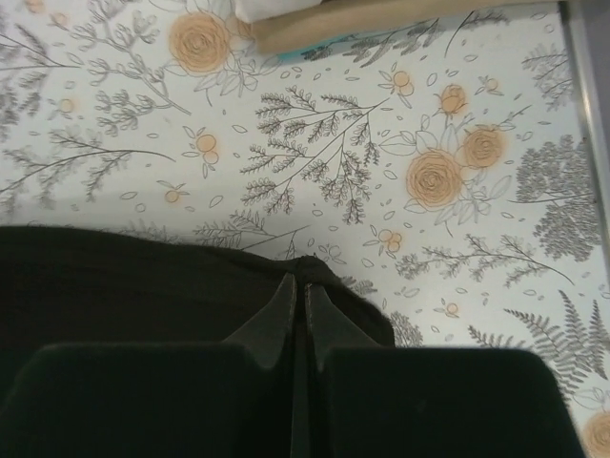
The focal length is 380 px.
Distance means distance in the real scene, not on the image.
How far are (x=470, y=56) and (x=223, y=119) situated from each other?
0.174m

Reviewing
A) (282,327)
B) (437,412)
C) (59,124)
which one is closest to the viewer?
(437,412)

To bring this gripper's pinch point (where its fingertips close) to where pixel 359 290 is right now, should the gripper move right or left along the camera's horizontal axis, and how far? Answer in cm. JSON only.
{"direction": "right", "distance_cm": 3.9}

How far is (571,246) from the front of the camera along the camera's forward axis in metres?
0.268

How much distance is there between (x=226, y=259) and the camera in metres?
0.241

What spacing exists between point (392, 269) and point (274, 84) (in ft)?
0.488

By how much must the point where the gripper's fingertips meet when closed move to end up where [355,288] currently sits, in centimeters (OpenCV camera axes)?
(3.6, 1.9, 11.2)

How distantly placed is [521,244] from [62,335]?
0.314 meters

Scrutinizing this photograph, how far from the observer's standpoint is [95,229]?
24.8 centimetres

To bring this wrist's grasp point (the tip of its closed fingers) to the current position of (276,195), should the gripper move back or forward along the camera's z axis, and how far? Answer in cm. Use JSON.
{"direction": "forward", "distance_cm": 10.4}

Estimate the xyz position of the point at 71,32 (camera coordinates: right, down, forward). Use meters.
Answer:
(-0.151, -0.129, 0.239)

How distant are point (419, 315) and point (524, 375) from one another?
0.245 metres

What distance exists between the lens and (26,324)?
0.229 metres

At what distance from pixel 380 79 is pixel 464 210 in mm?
107

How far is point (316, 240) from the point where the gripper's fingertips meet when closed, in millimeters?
109

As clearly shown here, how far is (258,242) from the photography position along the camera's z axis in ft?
0.837

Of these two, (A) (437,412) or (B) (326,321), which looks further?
(B) (326,321)

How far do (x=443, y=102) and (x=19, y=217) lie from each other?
0.295 metres

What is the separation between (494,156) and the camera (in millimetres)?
260

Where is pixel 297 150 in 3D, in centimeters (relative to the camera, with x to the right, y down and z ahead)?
(-0.5, -5.6, 25.2)

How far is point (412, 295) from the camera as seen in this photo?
264mm

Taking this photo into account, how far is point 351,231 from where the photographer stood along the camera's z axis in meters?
0.258

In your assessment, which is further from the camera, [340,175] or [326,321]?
[340,175]

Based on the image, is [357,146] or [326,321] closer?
[326,321]

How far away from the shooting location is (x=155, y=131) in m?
0.246

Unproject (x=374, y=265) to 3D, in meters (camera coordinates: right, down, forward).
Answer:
(0.048, 0.023, 0.261)

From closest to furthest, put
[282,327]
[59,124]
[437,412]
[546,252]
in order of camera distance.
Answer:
1. [437,412]
2. [282,327]
3. [59,124]
4. [546,252]
